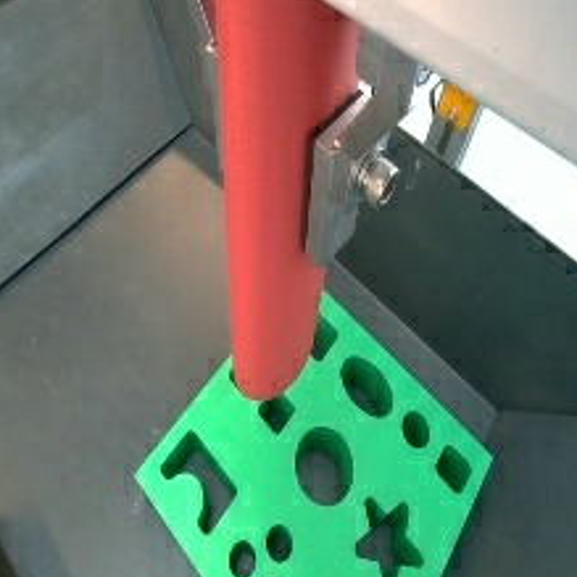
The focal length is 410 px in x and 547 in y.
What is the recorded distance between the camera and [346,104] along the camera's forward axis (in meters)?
0.12

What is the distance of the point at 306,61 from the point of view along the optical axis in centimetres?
10.5

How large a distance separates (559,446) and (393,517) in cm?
16.1

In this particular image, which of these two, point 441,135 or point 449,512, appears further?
point 441,135

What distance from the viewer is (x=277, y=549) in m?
0.37

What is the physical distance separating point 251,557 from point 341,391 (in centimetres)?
13.8

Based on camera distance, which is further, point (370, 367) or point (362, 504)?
point (370, 367)

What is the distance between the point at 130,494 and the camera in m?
0.39

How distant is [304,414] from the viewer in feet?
1.27

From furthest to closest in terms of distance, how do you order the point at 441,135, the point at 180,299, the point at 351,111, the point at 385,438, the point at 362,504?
the point at 180,299 → the point at 441,135 → the point at 385,438 → the point at 362,504 → the point at 351,111

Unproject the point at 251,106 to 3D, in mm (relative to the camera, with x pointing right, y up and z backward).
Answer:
(-10, 38, -112)

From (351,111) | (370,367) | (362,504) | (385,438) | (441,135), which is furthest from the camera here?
(441,135)

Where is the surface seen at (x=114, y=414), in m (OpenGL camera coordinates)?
(-0.183, -0.100, -0.423)

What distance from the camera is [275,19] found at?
9.7 centimetres

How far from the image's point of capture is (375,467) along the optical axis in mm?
375

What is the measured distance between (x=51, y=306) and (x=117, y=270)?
0.08 metres

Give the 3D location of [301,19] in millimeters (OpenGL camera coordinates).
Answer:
(3, 48, -97)

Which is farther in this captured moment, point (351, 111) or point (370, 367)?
point (370, 367)

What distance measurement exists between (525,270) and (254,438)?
0.28 metres

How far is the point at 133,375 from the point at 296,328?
12.75 inches

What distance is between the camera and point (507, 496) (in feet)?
1.29

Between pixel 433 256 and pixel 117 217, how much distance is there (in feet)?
1.28

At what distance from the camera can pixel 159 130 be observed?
1.877 ft
